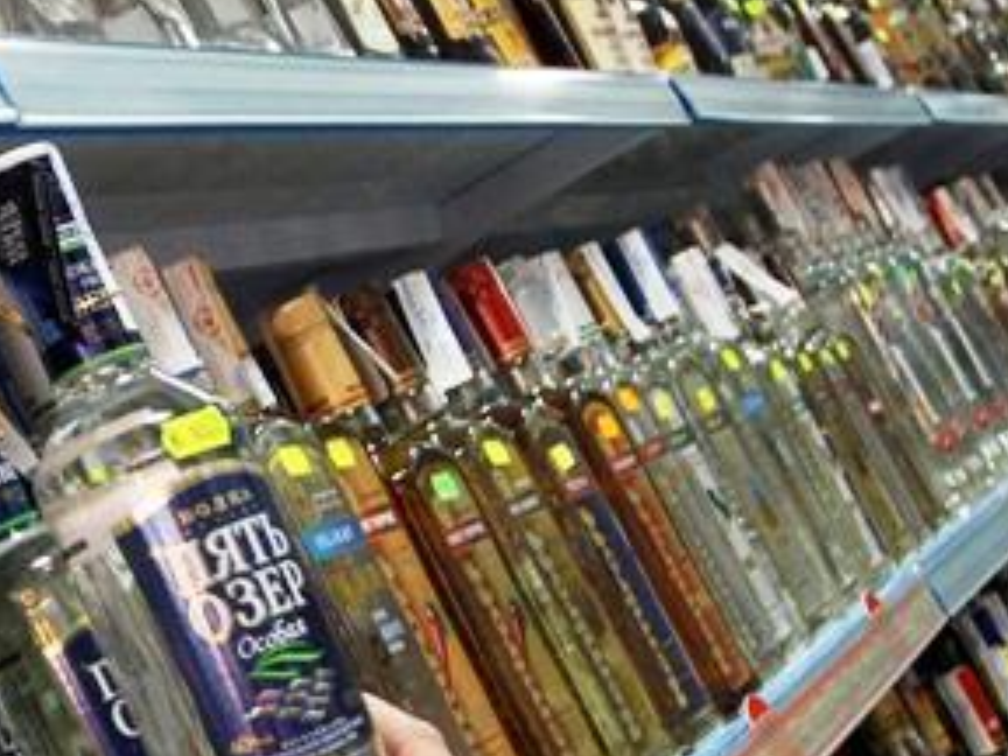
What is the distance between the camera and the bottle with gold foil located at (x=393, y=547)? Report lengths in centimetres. 144.3 centimetres
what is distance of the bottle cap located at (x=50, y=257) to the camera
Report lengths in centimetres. 116.2 centimetres
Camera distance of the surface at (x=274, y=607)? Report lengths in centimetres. 113.1 centimetres
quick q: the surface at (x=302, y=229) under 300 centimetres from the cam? yep
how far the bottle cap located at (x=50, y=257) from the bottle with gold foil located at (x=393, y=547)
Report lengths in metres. 0.311 metres
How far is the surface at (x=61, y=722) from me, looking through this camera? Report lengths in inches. 47.7 inches
